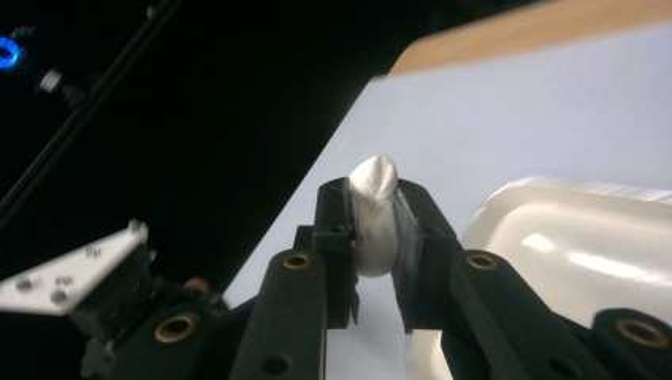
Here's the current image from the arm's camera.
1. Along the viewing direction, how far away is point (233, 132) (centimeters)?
Approximately 94 centimeters.
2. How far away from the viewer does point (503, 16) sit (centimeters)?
It's 43 centimeters away.
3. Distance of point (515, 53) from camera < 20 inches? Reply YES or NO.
YES
